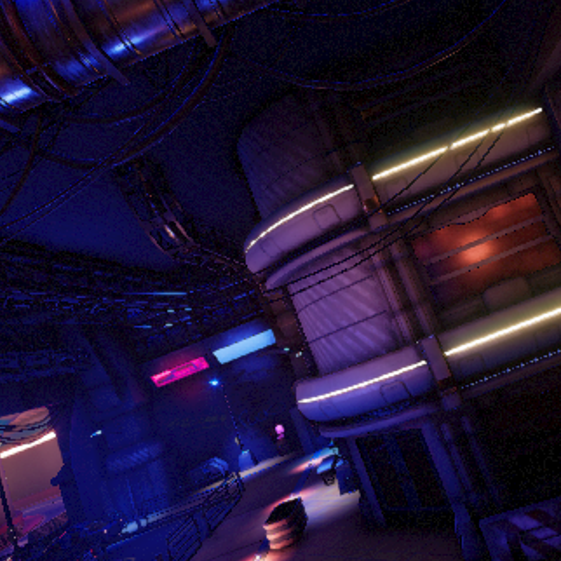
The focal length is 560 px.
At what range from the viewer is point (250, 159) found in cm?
1706

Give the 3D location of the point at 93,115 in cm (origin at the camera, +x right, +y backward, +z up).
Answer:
(-318, -960, 286)

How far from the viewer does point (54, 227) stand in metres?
20.1

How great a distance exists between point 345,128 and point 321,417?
7.94 metres

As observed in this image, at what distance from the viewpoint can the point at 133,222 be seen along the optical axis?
22.5m

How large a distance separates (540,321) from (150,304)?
17372 mm

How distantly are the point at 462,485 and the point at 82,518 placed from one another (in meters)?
31.9

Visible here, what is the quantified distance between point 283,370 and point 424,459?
23690 mm

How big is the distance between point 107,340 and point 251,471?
480 inches

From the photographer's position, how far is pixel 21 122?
30.4 feet

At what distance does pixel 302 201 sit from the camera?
14.5 meters

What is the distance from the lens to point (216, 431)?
38.8m

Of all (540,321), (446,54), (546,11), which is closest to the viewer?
(446,54)

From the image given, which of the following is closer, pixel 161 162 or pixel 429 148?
pixel 429 148

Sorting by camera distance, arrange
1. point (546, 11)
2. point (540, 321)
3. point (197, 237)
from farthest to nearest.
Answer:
1. point (197, 237)
2. point (540, 321)
3. point (546, 11)

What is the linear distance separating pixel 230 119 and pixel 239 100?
3.49 feet

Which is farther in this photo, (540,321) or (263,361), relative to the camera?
(263,361)

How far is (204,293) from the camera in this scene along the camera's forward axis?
120 feet

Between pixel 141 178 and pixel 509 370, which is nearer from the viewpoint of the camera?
pixel 509 370

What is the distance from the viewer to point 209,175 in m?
20.4

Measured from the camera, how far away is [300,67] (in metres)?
14.9

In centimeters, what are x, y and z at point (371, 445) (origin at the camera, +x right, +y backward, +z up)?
(270, -1637, -469)

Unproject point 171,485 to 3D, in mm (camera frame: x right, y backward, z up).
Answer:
(-6699, -36616, -12663)
